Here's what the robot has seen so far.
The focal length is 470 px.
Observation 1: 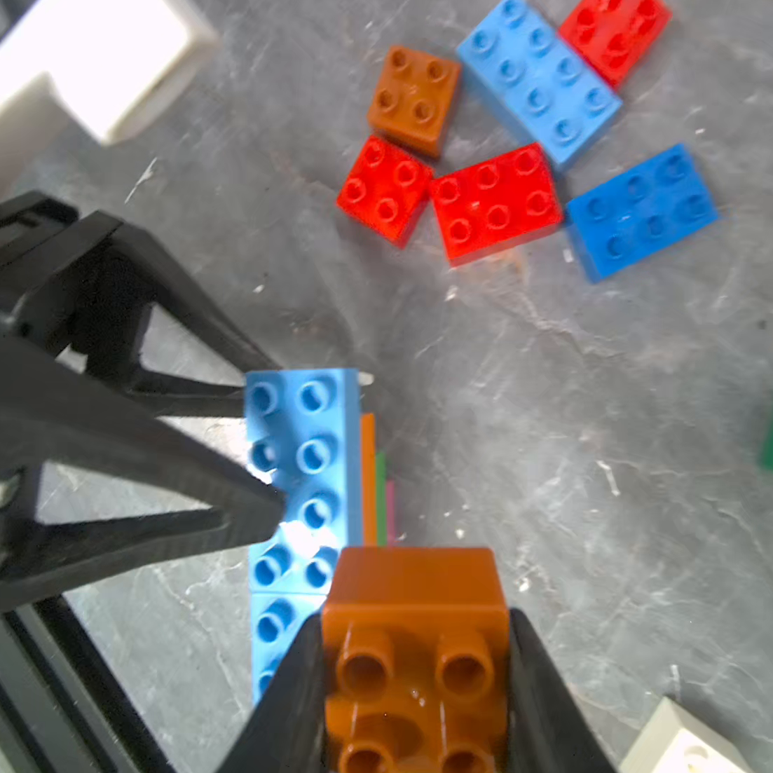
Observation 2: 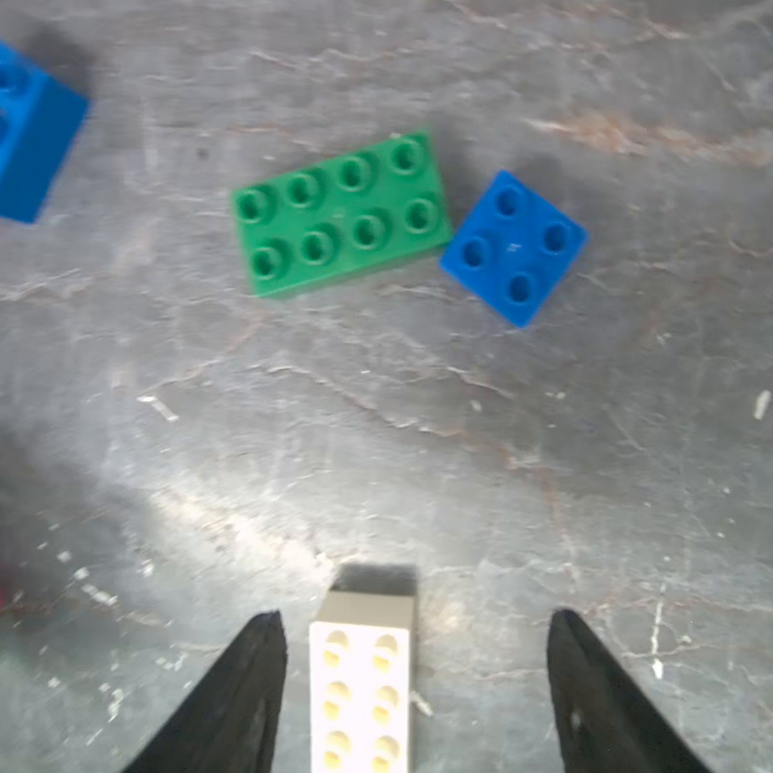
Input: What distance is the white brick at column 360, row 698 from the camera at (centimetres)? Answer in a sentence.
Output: The picture puts the white brick at column 360, row 698 at a depth of 15.1 centimeters.
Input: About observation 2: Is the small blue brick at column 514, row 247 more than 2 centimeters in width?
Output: yes
